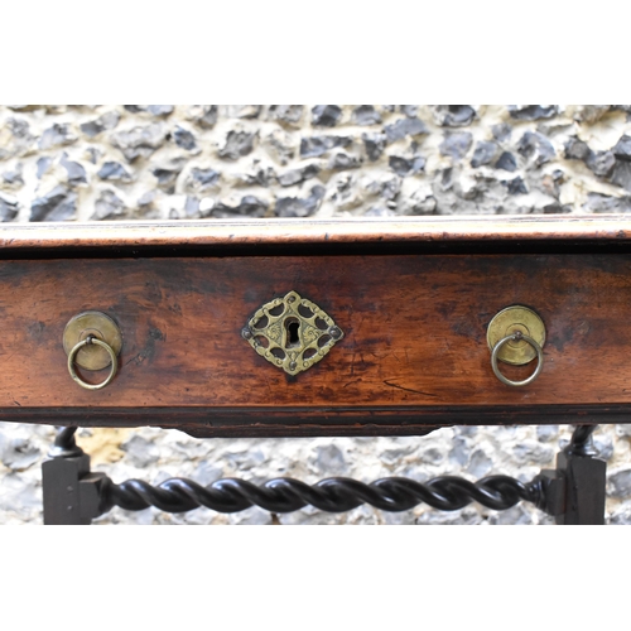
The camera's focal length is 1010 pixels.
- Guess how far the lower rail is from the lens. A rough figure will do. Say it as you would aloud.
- one hundred six centimetres
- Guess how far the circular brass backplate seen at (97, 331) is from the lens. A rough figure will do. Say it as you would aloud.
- seventy centimetres
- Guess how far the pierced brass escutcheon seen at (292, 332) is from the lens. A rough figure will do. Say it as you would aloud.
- seventy-two centimetres
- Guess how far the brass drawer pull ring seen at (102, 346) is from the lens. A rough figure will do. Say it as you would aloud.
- seventy centimetres
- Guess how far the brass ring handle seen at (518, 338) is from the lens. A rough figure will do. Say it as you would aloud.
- sixty-nine centimetres
